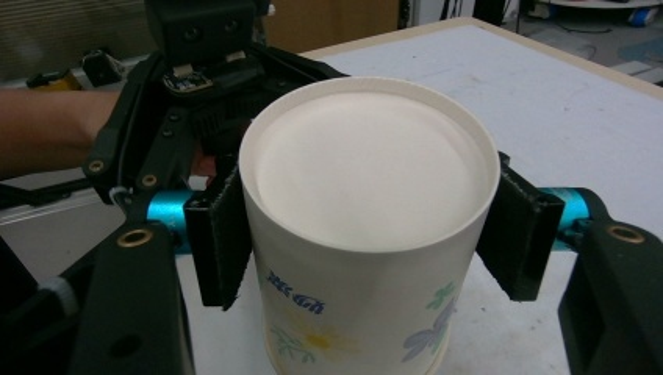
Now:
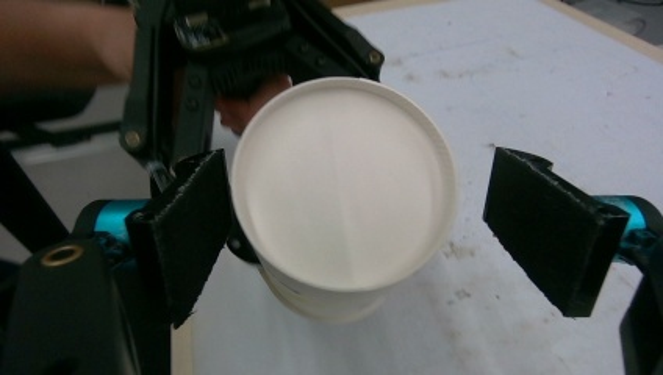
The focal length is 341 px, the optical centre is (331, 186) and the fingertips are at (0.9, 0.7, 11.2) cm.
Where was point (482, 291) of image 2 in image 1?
[467, 305]
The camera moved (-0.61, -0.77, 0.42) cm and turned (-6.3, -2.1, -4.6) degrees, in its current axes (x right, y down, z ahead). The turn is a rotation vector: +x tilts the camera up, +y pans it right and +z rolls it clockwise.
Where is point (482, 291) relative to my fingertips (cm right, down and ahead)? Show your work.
In image 1: (467, 305)
Lens distortion: small
Without the rotation = (467, 305) rotated by (6.3, 2.1, 4.6) degrees = (469, 276)
Parallax in y = 276 - 291 = -15 px
Pixels from centre = 276 - 186 = 90 px
Depth = (focal length * move down - pixels from centre * move ahead) / parallax = (341 * (-0.77) - 90 * 0.42) / (-15) = (-262.57 - 37.8) / (-15) = -300.37 / (-15) = 20.0 cm
Right of the camera = (x - centre x) * depth / focal length = (482 - 331) * 20.0 / 341 = 8.9 cm
Down from the camera = (y - centre y) * depth / focal length = (291 - 186) * 20.0 / 341 = 6.2 cm
From the fingertips = (right, down, depth) - fingertips = (8.9, 6.2, 20.0) - (0.9, 0.7, 11.2) = (8.0, 5.5, 8.8) cm
If I closed now, would that point be between the fingertips? no
